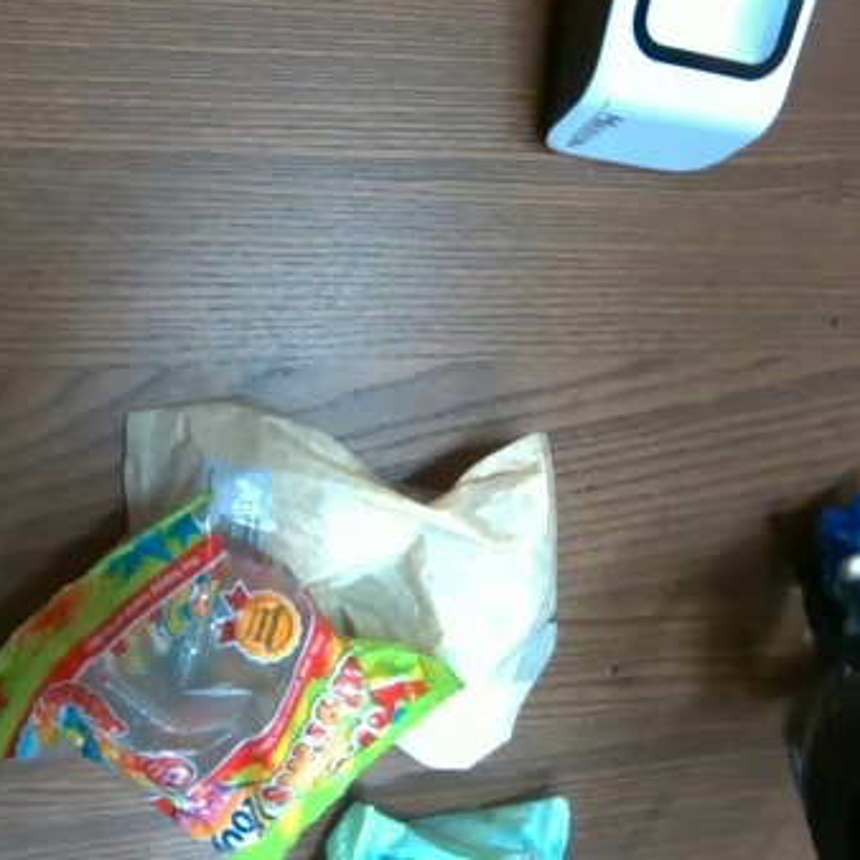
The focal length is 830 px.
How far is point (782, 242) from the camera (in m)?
0.421
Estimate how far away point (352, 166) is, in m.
0.367
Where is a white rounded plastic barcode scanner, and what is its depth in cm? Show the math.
Position in the image: (678, 31)
Edges: (558, 67), (792, 67)
Size in the image = 792 - 558 = 234 px
Real size ≈ 9.5 cm
Distance from the camera = focal length * real size / size in the image = 830 * 9.5 / 234 = 33.7 cm
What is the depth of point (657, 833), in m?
0.423
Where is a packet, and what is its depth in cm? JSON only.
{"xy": [181, 667], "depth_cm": 29.1}
